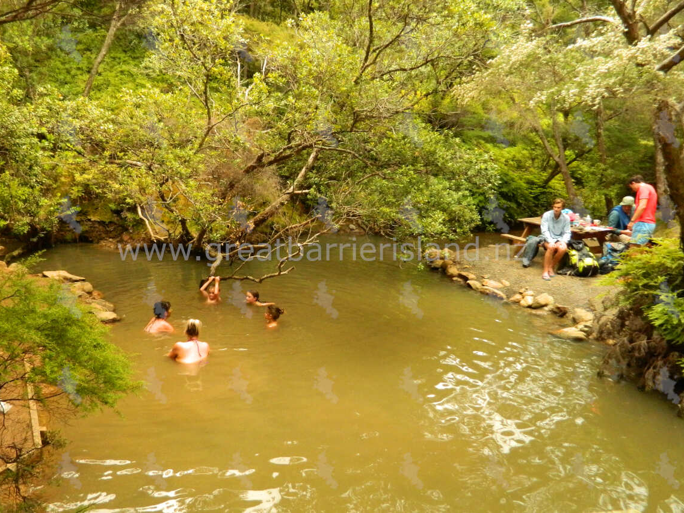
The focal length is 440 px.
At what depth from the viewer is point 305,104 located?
30.2ft

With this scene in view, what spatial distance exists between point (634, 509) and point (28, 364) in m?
4.95

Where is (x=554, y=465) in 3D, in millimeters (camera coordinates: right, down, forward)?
(2081, 2044, 4403)

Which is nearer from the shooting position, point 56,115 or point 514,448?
point 514,448

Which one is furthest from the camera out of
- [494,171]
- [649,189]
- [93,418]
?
[494,171]

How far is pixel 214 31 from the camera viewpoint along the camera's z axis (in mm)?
8250

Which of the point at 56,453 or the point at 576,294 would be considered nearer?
the point at 56,453

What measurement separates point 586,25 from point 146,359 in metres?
20.6

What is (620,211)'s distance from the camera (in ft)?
33.8

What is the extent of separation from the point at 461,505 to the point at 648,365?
3651 mm

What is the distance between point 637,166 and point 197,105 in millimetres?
15390

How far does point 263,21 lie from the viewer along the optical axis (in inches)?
776

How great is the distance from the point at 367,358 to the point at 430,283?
16.1 feet

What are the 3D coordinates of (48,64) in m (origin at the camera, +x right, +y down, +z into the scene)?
(-11.23, -7.36, 16.46)

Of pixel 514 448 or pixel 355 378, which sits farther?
pixel 355 378

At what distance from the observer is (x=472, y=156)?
10.3m

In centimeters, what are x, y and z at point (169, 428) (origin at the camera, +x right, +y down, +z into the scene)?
(-180, 179, 454)

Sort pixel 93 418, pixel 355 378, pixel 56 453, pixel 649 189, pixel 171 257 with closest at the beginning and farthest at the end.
pixel 56 453 → pixel 93 418 → pixel 355 378 → pixel 649 189 → pixel 171 257

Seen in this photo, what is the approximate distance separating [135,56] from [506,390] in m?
20.0

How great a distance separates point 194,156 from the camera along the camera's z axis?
906cm

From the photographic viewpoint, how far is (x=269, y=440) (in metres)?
4.48

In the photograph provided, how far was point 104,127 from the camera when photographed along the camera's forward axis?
944 cm

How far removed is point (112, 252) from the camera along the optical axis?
1244cm
